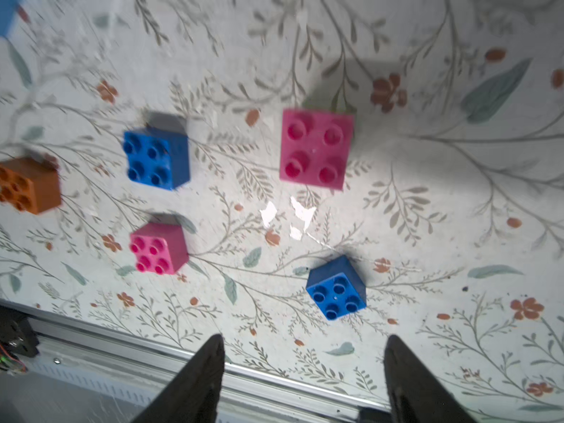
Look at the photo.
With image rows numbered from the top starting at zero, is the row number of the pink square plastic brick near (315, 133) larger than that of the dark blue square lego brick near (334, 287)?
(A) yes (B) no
B
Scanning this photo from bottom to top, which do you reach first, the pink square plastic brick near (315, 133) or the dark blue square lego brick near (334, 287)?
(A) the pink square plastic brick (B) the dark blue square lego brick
B
